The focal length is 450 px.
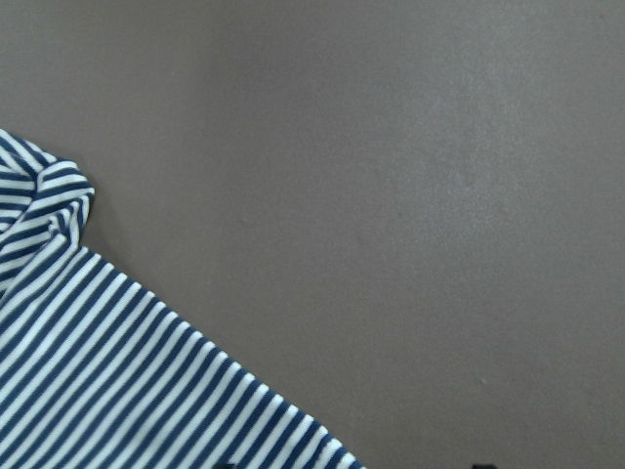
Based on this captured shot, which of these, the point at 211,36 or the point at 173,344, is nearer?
the point at 173,344

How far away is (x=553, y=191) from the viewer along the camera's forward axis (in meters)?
0.176

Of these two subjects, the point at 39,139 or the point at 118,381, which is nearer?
the point at 118,381

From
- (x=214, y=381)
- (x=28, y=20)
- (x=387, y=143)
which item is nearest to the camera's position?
(x=214, y=381)

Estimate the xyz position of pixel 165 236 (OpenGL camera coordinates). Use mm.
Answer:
(-59, -2, -180)

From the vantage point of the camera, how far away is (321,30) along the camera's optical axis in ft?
0.666

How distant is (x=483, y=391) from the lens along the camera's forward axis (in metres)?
0.158

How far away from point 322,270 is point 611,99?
13.9 centimetres

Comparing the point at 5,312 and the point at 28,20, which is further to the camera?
the point at 28,20

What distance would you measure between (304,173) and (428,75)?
0.226 ft

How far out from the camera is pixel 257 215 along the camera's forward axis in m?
0.180

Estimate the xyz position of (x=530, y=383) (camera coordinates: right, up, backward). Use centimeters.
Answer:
(7.6, -5.3, -15.8)

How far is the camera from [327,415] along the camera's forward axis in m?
0.159

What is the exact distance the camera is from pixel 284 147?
0.617 ft

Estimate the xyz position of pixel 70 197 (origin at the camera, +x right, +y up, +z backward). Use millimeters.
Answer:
(-97, 14, -181)

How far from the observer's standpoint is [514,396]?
0.515 ft

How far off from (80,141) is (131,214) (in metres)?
0.043

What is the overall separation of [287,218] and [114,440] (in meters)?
0.101

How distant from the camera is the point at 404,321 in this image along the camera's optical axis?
0.544ft

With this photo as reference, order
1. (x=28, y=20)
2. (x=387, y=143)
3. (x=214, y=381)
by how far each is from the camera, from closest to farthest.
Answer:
(x=214, y=381), (x=387, y=143), (x=28, y=20)

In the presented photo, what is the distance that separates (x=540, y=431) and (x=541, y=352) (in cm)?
2.6

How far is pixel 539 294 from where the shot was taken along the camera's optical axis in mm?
166

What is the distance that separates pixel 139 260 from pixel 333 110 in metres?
0.100
